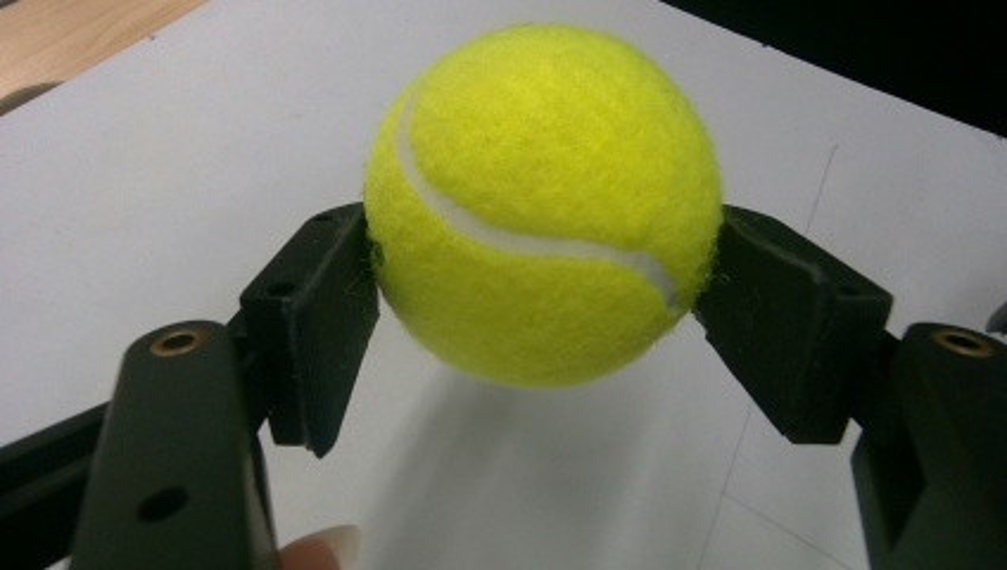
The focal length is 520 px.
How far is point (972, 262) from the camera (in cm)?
22.0
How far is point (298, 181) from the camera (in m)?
0.201
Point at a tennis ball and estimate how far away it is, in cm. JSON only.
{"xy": [542, 184], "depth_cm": 6.5}
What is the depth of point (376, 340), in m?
0.170
